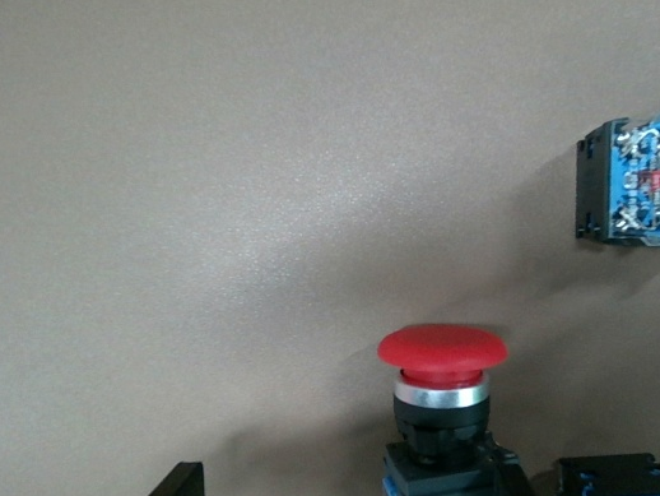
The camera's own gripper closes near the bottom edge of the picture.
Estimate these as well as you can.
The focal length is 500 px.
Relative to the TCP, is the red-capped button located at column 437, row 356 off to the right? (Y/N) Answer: Y.
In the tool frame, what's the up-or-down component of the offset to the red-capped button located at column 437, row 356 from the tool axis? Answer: 0.044 m up.
